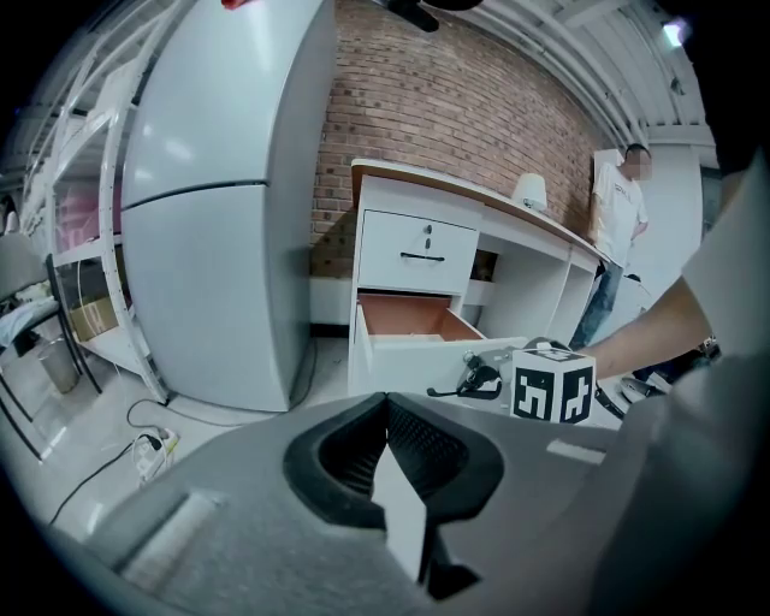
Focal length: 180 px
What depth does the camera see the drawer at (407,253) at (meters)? around 0.431 m
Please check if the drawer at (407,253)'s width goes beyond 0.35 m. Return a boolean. false
